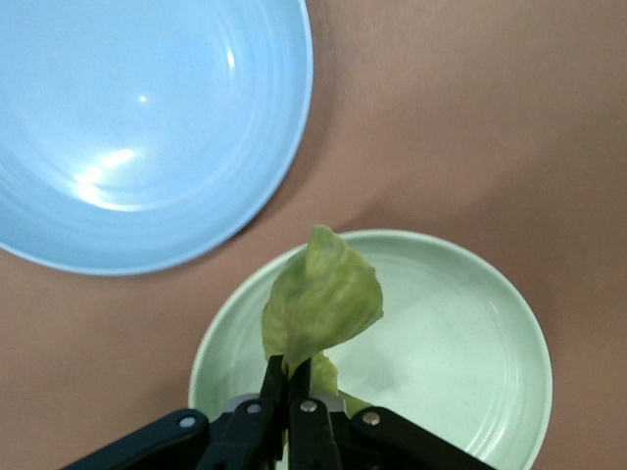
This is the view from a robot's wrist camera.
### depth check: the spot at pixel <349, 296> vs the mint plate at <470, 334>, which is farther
The mint plate at <470, 334>, I'd say.

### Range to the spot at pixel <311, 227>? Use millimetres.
Somewhere near 214 millimetres.

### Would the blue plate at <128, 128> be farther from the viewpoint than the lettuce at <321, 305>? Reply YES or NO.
YES

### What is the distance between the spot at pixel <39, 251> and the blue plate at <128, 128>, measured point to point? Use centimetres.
7.6 centimetres or so.

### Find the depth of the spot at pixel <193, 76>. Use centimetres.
Depth: 19.2 centimetres.

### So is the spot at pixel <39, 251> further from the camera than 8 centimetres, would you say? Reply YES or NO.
YES

